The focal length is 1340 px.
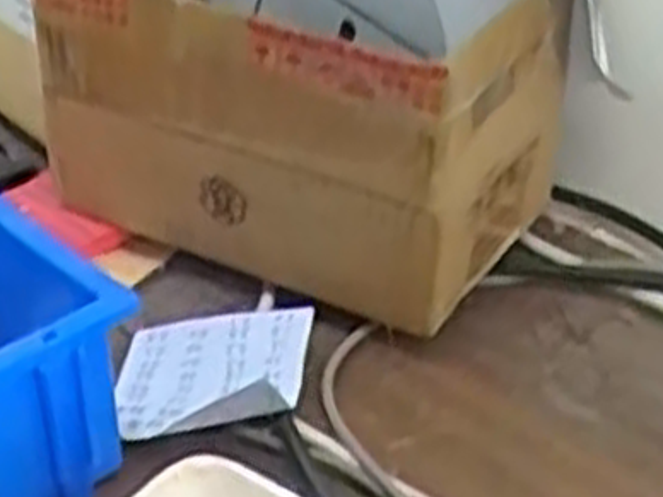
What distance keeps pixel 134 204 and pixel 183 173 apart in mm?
40

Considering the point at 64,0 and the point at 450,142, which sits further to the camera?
the point at 64,0

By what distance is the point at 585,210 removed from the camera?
2.083 ft

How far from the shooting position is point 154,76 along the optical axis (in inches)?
21.61

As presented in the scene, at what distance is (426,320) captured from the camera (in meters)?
0.537

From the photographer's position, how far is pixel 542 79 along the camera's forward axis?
1.812 feet

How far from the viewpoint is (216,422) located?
505 mm

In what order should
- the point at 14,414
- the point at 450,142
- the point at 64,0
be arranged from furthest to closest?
1. the point at 64,0
2. the point at 450,142
3. the point at 14,414

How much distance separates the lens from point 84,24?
56.2 cm

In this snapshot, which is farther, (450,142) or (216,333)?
(216,333)

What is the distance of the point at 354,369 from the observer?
0.547 meters

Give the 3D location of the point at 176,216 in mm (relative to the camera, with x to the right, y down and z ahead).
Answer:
(-67, -14, 581)

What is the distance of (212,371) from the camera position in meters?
0.539

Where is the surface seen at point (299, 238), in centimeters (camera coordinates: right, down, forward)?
(-1.3, -0.4, 54.9)

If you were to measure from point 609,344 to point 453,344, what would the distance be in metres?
0.065

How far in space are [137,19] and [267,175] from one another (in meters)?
0.083

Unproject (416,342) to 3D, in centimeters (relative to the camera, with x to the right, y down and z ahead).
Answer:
(3.5, 3.9, 56.1)

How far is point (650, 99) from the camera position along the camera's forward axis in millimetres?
572

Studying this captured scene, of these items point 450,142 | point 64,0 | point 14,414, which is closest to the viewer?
point 14,414

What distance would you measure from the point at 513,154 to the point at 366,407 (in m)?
0.117

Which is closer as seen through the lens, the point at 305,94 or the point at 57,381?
the point at 57,381

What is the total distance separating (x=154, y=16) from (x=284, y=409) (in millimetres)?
165

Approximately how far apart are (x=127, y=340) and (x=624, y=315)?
20.9cm
